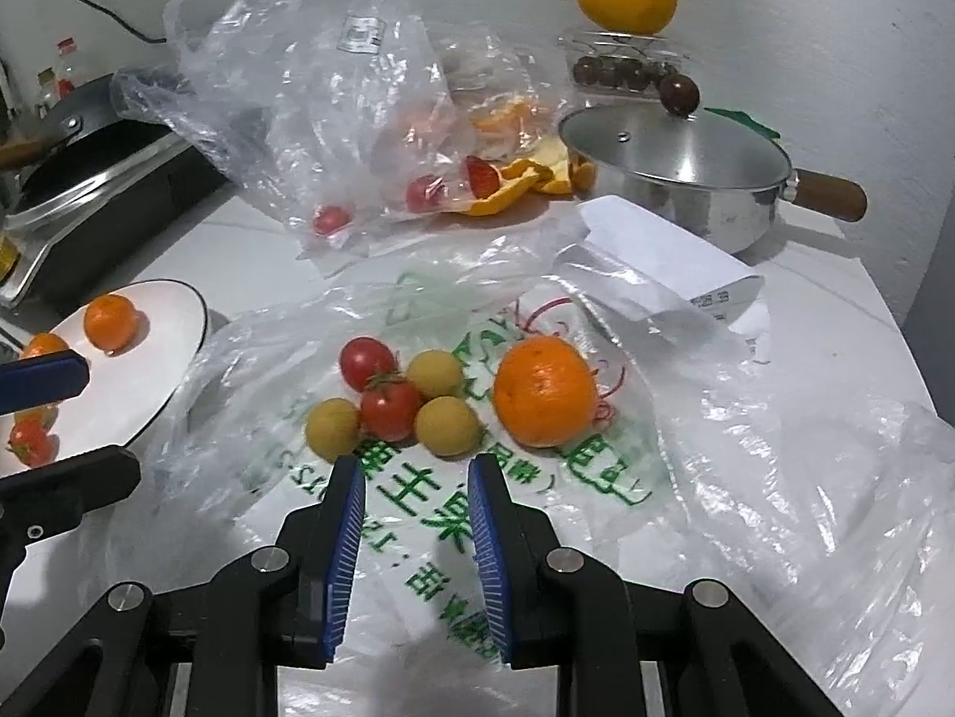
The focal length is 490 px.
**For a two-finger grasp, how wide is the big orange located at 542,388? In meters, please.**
Approximately 0.040 meters

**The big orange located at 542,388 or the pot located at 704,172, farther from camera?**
The pot

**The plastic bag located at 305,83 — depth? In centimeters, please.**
Approximately 31.1 centimeters

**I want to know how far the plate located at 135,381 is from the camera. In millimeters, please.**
Approximately 264 millimeters

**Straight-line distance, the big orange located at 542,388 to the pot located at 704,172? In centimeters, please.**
Approximately 20.3 centimeters

